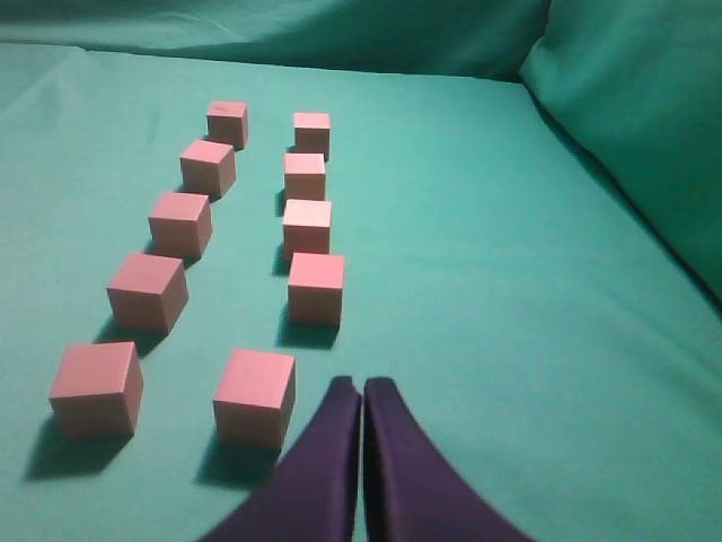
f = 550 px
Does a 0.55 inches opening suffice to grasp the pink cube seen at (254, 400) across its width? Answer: no
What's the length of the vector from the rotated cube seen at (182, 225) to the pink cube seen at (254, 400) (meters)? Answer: 0.150 meters
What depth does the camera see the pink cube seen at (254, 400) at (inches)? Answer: 9.0 inches
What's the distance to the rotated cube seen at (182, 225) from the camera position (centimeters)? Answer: 33.9 centimeters
